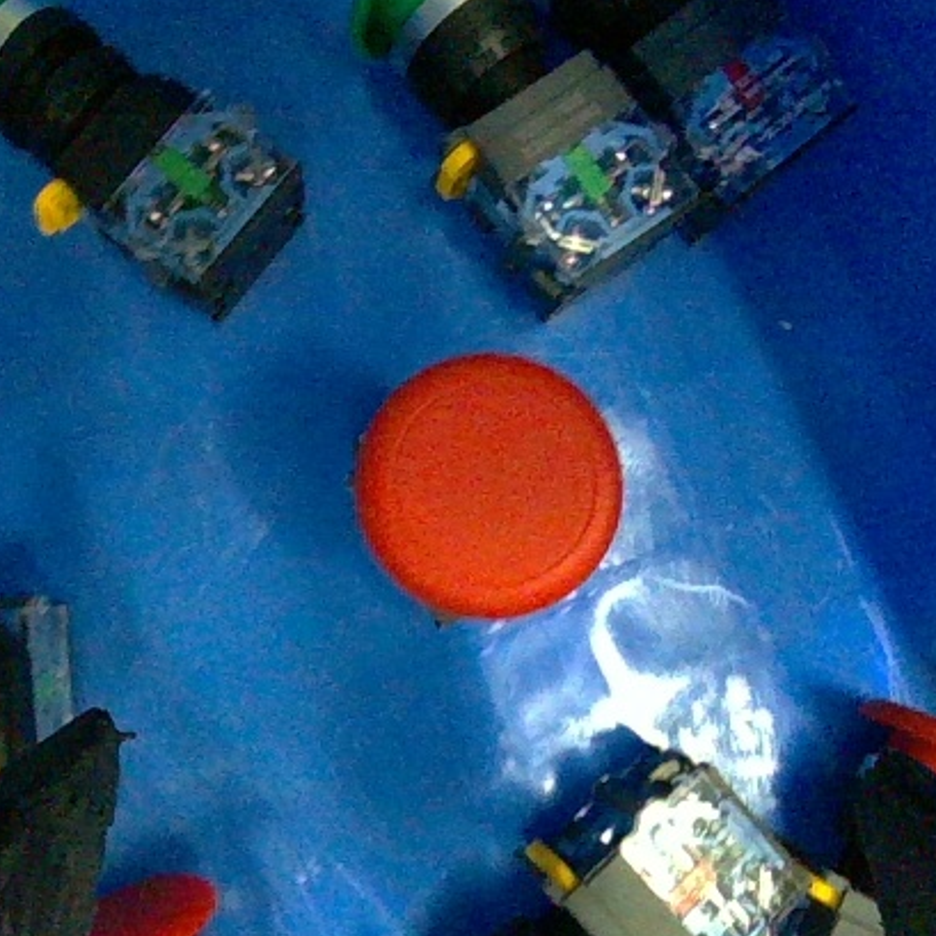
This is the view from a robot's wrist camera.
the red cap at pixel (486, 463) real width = 4 cm.
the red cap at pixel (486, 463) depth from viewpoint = 12 cm.
